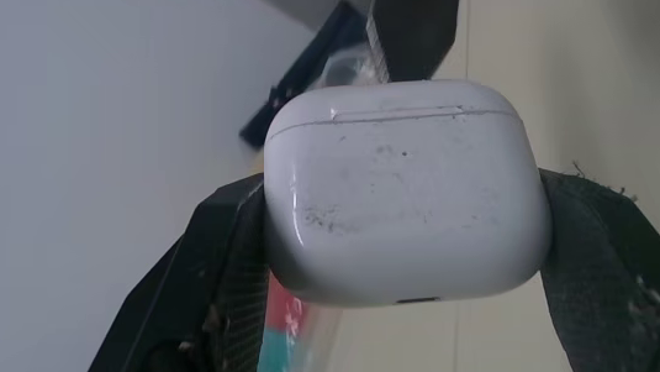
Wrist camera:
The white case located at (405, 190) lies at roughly 8.3 centimeters from the camera.
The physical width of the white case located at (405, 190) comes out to 5.0 centimeters.
